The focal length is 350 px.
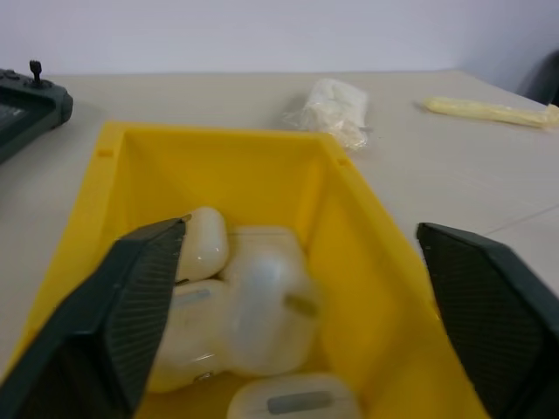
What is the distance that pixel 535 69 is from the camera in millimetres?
925

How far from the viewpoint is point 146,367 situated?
0.225 ft

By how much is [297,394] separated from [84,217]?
0.115m

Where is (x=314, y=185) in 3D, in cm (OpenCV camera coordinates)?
(2.3, -1.6, 22.2)

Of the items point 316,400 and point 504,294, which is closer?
point 504,294

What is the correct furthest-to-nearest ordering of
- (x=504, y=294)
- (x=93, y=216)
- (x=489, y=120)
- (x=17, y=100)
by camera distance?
(x=489, y=120) → (x=17, y=100) → (x=93, y=216) → (x=504, y=294)

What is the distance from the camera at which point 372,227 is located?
158mm

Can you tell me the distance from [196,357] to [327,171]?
124 mm

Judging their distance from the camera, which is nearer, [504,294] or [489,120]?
[504,294]

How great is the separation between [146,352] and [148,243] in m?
0.022

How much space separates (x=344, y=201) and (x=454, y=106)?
0.505 m

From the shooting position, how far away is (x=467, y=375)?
7.5 cm

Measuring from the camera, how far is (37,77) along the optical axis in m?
0.365

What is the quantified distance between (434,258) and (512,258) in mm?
24

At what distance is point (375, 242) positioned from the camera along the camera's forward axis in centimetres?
15.5

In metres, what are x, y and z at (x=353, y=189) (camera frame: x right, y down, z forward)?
(0.039, -0.011, 0.180)

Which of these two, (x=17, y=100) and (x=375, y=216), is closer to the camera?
(x=375, y=216)

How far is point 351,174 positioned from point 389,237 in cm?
5.3

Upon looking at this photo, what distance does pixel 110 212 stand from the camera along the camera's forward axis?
0.491 feet

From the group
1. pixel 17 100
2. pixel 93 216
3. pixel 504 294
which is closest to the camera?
pixel 504 294

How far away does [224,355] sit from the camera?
16.3 cm

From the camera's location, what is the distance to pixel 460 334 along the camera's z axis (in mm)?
78

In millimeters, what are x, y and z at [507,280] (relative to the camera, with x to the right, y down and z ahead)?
(43, 13, 64)
